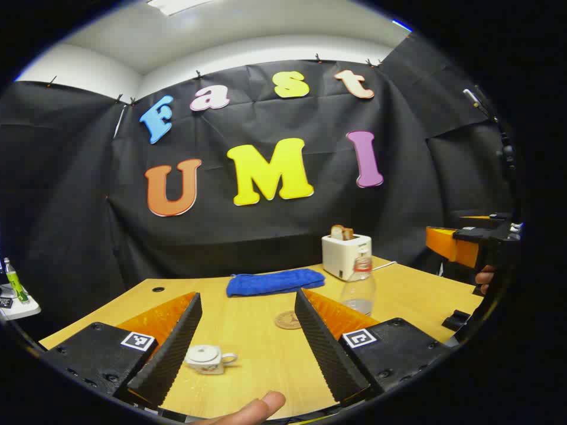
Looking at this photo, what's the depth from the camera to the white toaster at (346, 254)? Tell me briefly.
56.4 centimetres or so.
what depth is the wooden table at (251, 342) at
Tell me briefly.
Close to 30.2 centimetres.
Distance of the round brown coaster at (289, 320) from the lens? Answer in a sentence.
Its depth is about 39.0 centimetres.
